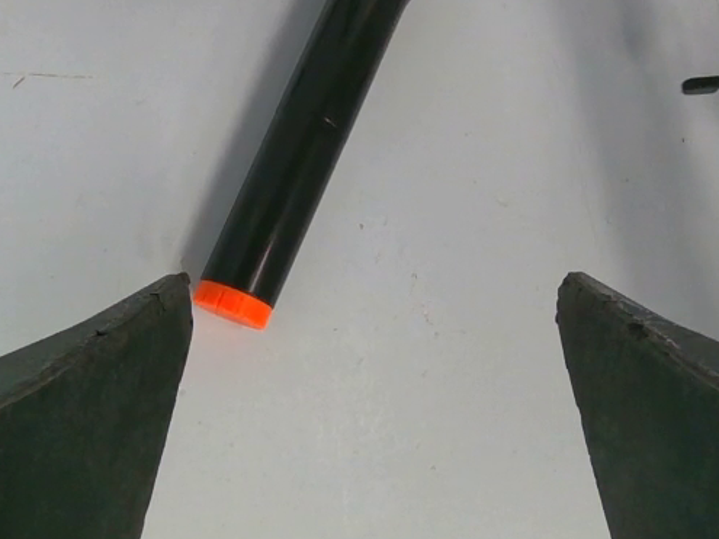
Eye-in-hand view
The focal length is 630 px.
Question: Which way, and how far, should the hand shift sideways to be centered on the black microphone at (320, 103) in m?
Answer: Left 0.025 meters.

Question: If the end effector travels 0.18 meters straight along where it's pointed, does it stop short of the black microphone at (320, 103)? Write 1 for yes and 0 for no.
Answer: 0

